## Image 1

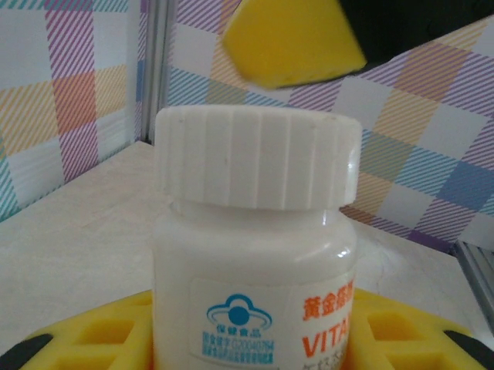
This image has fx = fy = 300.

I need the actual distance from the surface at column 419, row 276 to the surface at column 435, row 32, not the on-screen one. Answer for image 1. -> ~0.506 m.
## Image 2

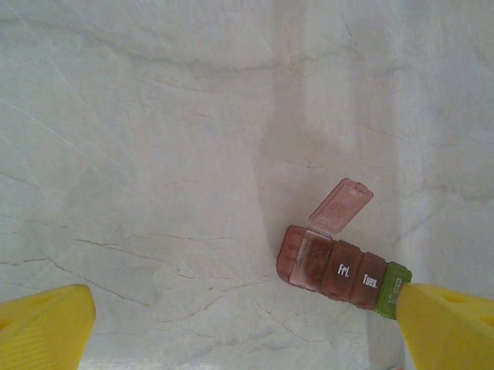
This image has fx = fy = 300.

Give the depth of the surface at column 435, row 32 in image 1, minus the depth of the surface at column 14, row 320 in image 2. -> 0.051 m.
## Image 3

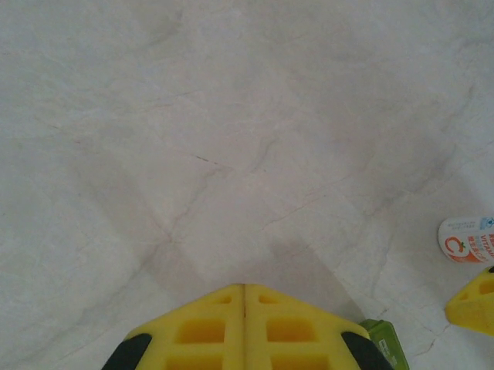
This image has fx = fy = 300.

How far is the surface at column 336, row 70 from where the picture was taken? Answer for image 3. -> ~0.307 m.
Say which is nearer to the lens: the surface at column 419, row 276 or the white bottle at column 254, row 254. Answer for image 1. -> The white bottle at column 254, row 254.
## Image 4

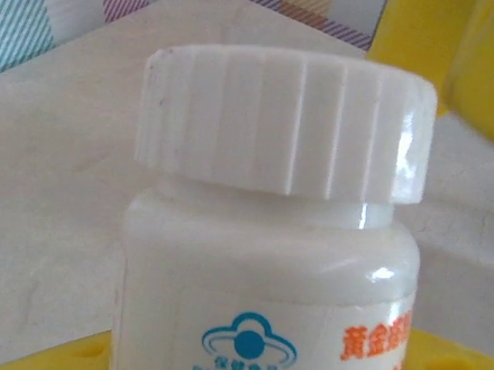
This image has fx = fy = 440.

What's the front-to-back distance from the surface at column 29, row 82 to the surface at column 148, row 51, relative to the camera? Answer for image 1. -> ~0.226 m.
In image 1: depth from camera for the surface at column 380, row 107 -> ~0.578 m.
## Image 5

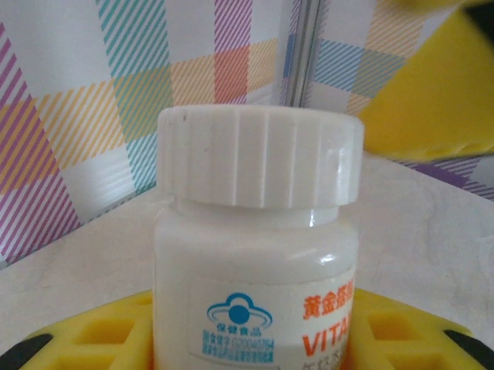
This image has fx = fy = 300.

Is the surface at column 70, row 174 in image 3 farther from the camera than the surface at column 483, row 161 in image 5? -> No.
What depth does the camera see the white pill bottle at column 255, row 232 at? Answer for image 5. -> ~0.052 m.
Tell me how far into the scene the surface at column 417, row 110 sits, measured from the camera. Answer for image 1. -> ~0.562 m.
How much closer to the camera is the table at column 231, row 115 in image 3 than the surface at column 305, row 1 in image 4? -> 0.461 m.
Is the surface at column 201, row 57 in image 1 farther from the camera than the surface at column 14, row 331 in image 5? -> Yes.
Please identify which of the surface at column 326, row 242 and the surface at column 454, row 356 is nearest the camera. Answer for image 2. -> The surface at column 454, row 356.
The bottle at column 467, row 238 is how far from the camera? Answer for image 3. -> ~0.268 m.
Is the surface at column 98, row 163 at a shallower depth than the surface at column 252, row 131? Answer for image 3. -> Yes.
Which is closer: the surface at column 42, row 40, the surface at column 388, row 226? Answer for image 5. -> The surface at column 42, row 40.
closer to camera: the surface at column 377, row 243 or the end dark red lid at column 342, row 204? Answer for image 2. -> The end dark red lid at column 342, row 204.
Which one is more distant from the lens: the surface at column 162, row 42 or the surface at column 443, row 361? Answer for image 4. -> The surface at column 162, row 42.
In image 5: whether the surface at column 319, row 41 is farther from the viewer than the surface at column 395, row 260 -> Yes.
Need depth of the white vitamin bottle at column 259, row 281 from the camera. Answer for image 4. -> ~0.050 m.
